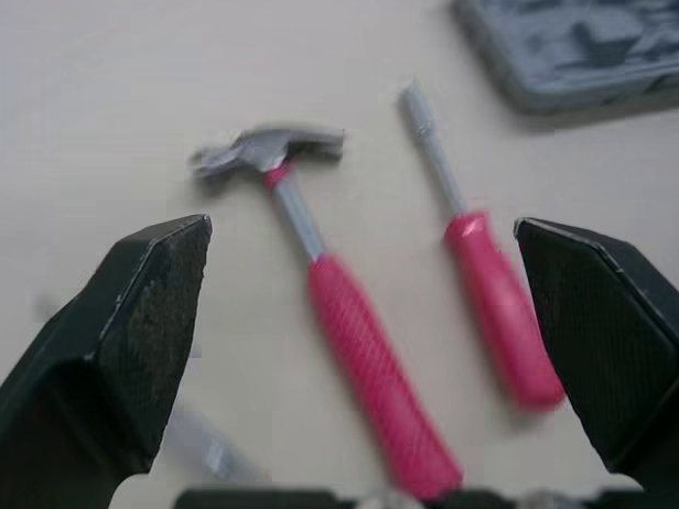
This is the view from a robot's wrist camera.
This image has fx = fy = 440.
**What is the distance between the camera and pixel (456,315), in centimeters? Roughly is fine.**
18 centimeters

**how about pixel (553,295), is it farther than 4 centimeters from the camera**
Yes

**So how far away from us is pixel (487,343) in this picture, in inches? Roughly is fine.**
7 inches

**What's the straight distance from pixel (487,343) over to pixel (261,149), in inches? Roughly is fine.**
5 inches

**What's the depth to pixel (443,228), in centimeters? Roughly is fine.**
20 centimeters

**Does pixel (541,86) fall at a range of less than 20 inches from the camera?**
Yes

